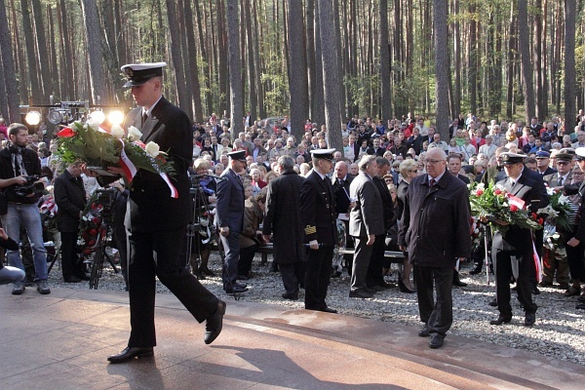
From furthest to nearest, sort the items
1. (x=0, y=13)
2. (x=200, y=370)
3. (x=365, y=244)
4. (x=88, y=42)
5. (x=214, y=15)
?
1. (x=214, y=15)
2. (x=0, y=13)
3. (x=88, y=42)
4. (x=365, y=244)
5. (x=200, y=370)

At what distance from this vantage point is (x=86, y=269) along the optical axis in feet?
38.2

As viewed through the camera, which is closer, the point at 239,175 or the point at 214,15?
the point at 239,175

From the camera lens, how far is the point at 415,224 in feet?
22.8

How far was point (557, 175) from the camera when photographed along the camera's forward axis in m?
11.5

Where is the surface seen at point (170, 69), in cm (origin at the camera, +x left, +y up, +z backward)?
(1098, 1124, -5916)

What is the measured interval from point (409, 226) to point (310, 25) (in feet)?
89.0

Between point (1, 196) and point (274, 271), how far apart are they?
5.10 meters

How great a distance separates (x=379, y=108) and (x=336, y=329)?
48012 millimetres

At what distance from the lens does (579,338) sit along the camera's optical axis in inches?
291

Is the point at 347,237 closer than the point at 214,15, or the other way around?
the point at 347,237

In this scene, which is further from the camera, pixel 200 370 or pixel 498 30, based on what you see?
pixel 498 30

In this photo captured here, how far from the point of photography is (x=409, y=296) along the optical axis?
9.75 metres

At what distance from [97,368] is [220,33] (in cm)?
3845

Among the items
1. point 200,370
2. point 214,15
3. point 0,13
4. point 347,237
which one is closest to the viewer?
point 200,370

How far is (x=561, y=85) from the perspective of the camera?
2008 inches

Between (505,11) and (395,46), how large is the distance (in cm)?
883

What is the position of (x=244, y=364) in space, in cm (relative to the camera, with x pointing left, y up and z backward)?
(34, -118, -461)

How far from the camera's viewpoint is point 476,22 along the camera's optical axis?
147ft

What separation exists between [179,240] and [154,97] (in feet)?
3.45

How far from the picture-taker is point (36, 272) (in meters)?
8.12

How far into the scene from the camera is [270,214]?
31.5 ft

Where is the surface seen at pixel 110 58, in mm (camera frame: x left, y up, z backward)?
(8041, 6014, -29156)
